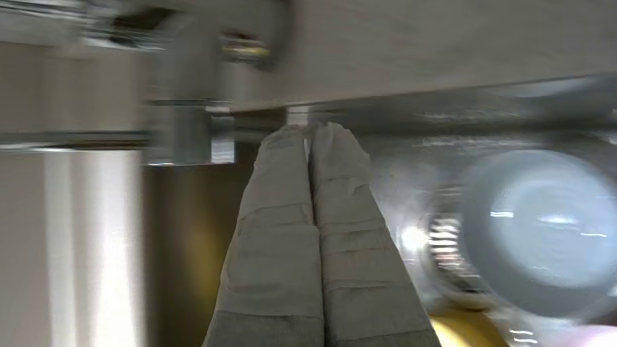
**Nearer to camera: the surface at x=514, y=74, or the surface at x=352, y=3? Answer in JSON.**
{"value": "surface at x=514, y=74"}

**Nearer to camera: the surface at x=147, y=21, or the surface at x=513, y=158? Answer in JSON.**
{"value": "surface at x=147, y=21"}

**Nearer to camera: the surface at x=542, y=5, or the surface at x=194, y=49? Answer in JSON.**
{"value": "surface at x=542, y=5"}

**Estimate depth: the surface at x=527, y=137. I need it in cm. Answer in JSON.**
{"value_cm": 34.4}

